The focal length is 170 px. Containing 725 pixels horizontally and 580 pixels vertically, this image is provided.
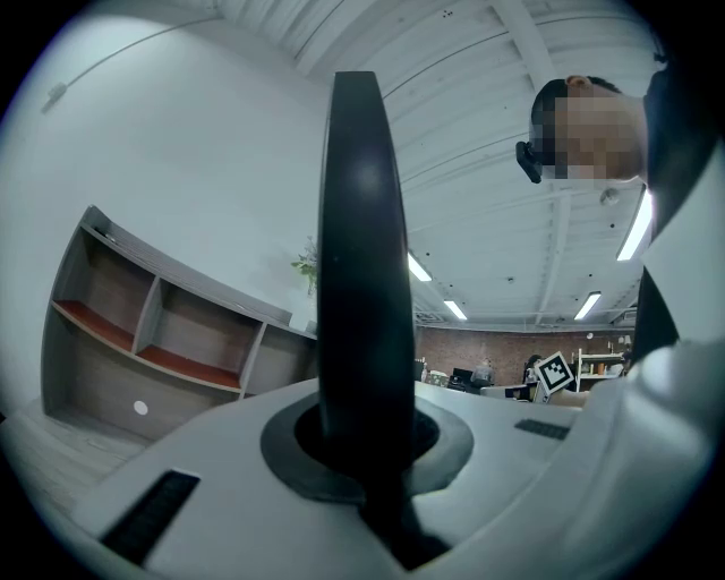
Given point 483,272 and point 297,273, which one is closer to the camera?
point 297,273

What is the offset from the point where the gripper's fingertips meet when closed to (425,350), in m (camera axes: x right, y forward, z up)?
(2.073, 5.159, -1.933)

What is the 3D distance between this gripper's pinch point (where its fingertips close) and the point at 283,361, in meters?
0.617

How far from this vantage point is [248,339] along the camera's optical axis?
519 mm

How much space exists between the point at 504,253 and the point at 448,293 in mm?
1803

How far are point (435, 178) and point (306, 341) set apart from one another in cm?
178.2

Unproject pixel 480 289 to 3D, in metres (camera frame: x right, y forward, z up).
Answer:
(2.374, 3.027, 0.017)

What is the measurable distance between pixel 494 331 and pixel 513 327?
54.4 cm

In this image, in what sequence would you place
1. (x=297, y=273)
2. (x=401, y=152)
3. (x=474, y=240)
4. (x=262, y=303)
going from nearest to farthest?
(x=262, y=303) → (x=297, y=273) → (x=401, y=152) → (x=474, y=240)

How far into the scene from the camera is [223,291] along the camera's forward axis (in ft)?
1.521

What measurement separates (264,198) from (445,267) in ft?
9.529

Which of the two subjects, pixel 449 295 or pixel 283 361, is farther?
pixel 449 295

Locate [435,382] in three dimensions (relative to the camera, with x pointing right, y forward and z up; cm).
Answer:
(107.9, 222.7, -135.3)

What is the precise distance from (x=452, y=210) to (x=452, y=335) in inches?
169.69

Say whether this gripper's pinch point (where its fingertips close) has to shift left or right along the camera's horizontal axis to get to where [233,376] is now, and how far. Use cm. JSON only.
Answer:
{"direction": "left", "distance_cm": 41.4}

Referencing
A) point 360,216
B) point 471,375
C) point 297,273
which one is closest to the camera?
point 360,216

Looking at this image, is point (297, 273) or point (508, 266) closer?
point (297, 273)

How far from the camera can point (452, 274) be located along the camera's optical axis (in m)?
2.919

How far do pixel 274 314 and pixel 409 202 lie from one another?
1.861m

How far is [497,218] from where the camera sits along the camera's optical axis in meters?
1.556

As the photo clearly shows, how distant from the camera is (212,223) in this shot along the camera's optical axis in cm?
44.5

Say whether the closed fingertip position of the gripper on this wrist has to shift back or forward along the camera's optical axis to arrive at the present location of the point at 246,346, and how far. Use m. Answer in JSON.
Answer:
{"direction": "forward", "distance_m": 0.398}

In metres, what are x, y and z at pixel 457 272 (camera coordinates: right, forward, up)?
(1.693, 2.816, 0.318)

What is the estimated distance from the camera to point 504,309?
3.471 metres

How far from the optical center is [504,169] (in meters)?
1.067

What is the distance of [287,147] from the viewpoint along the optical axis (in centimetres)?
62.1

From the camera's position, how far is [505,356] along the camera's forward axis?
3.624 meters
